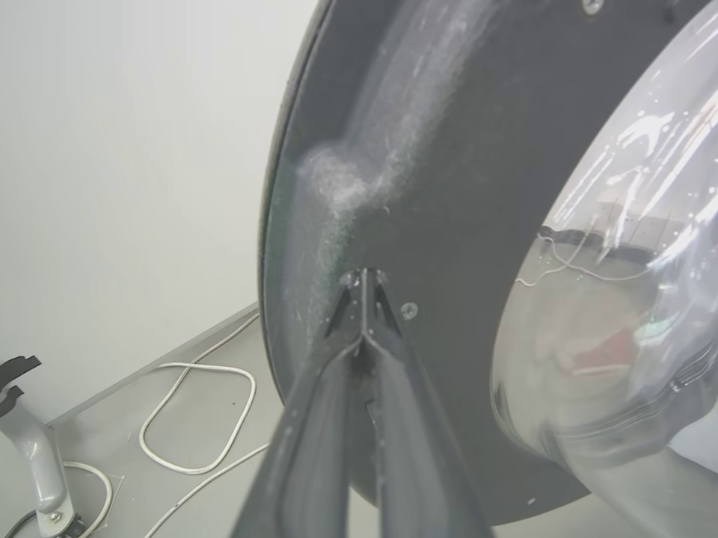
Query: What depth does the camera see the surface at (43, 385) at? A rough figure will do. Answer in a sentence.
Result: The camera sees the surface at (43, 385) at a depth of 0.88 meters.
Query: What depth does the camera see the surface at (51, 455) at? A rough figure will do. Answer in a sentence.
Result: The camera sees the surface at (51, 455) at a depth of 0.70 meters.
Query: What depth does the camera see the surface at (159, 353) at? A rough figure will do. Answer in a sentence.
Result: The camera sees the surface at (159, 353) at a depth of 1.02 meters.
Query: What depth does the camera see the surface at (63, 306) at? A rough figure will do. Answer in a sentence.
Result: The camera sees the surface at (63, 306) at a depth of 0.85 meters.
Query: What depth does the camera see the surface at (54, 300) at? A rough figure will do. Answer in a sentence.
Result: The camera sees the surface at (54, 300) at a depth of 0.83 meters.
Query: What depth does the camera see the surface at (91, 161) at? A rough figure will do. Answer in a sentence.
Result: The camera sees the surface at (91, 161) at a depth of 0.75 meters.
